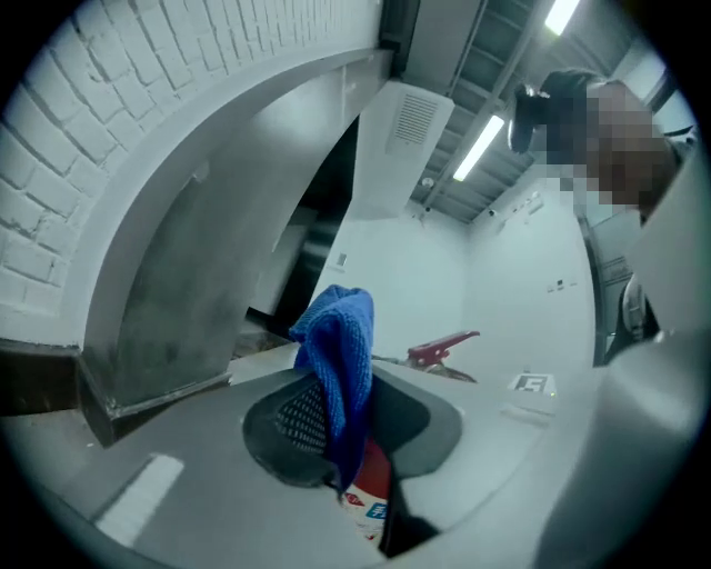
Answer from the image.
[INFO] spatial distance point [399, 228] to point [482, 249] (m): 1.57
[INFO] farther item, point [360, 165] vs point [461, 262]: point [461, 262]
[INFO] farthest of point [262, 207] and point [399, 228]: point [399, 228]
[INFO] point [476, 295] camera range (m): 2.40
